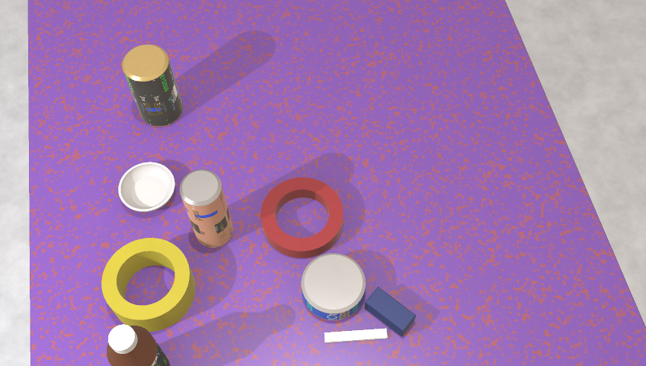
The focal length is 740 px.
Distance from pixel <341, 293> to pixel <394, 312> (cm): 7.3
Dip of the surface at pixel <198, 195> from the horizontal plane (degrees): 0
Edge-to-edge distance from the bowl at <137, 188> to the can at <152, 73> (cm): 7.3
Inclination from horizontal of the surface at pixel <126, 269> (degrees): 90
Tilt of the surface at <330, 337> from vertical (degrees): 89
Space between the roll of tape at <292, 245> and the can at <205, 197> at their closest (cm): 4.1
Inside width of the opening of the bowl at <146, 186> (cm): 7.4
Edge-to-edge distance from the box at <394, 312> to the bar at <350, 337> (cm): 0.4
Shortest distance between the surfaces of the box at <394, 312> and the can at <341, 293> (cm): 0.6
